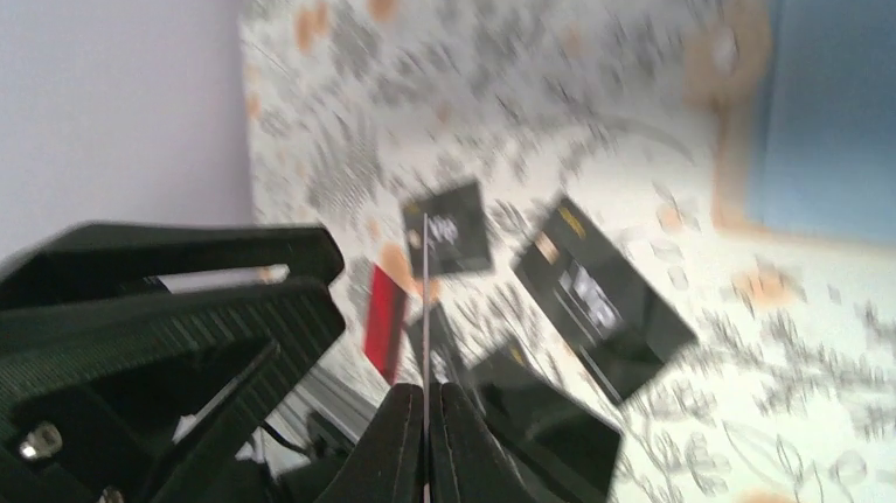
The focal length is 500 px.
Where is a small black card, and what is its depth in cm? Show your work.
Location: (625, 332)
Opposite edges: (533, 238), (657, 372)
Apparent size = √((657 - 533)² + (372 - 238)²) = 183 px
Physical size ≈ 8.1 cm
Distance = focal length × physical size / apparent size = 500 × 8.1 / 183 = 22.1 cm
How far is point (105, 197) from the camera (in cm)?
58.7
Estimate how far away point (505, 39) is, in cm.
25.1
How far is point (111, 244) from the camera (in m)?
0.136
